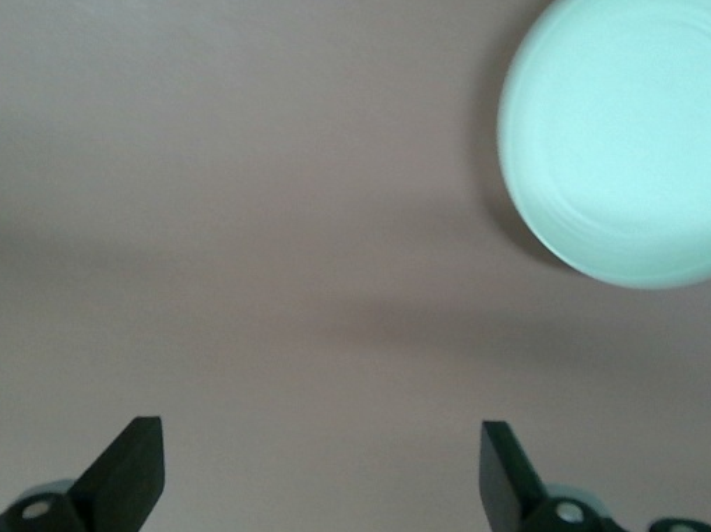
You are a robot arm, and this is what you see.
**How much does the wrist need to advance for the fingertips to be even with the green plate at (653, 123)?**
Approx. 24.0 centimetres

**What's the left-right and up-down distance between where the gripper is pointing and the green plate?**
22.5 centimetres to the right, 11.4 centimetres up

